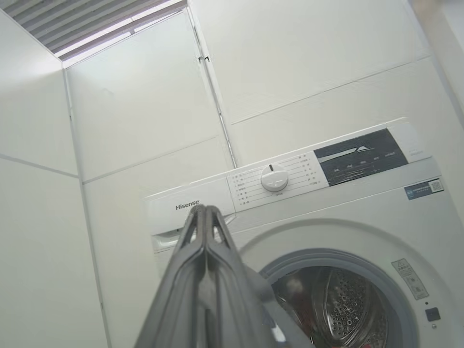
Operator: In which direction, right or left, would the washing machine at (x=341, y=216) travel across the frame if it were taken away from the middle?
Robot: right
Operator: Which border of the image, right or left, is nearer to the washing machine at (x=341, y=216)?
Robot: right
